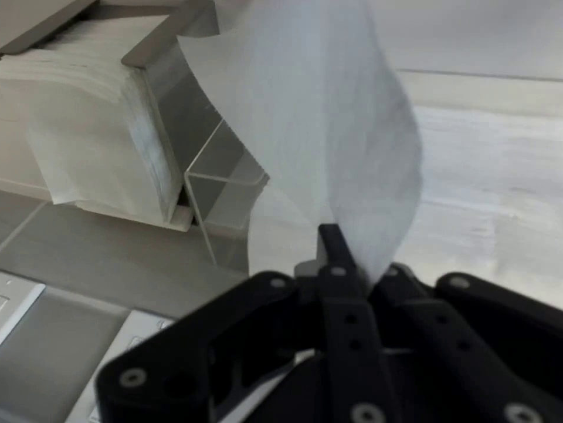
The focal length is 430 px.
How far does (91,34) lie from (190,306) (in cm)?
24.3

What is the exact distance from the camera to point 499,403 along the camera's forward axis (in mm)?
72

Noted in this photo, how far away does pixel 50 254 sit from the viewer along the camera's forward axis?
0.411 metres

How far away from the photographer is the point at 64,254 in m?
0.410

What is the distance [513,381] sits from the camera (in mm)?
78

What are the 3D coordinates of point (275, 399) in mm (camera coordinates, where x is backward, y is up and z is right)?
(-83, -36, -1)

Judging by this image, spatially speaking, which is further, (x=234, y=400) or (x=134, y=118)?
(x=134, y=118)

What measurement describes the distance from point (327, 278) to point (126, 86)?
22.4cm

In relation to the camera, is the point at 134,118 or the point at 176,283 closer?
the point at 134,118

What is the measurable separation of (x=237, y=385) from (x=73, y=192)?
13.09 inches

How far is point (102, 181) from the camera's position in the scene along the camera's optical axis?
36.2cm

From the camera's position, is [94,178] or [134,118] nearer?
[134,118]

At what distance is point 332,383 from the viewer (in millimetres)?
75

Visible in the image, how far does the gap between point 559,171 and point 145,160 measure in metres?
0.289

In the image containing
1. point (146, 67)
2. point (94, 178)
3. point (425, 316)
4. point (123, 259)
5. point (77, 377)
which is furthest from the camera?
point (123, 259)

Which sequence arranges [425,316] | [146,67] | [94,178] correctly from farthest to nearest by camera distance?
[94,178]
[146,67]
[425,316]

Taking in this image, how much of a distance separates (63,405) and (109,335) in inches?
2.31

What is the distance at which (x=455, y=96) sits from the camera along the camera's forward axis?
0.347m

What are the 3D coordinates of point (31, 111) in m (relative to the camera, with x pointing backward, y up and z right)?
(-0.328, 0.079, -0.197)

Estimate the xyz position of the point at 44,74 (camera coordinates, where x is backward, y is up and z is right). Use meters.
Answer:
(-0.305, 0.100, -0.173)

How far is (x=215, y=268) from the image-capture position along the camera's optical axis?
0.387 metres

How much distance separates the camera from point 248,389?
11.3 cm

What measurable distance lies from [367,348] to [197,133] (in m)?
0.310
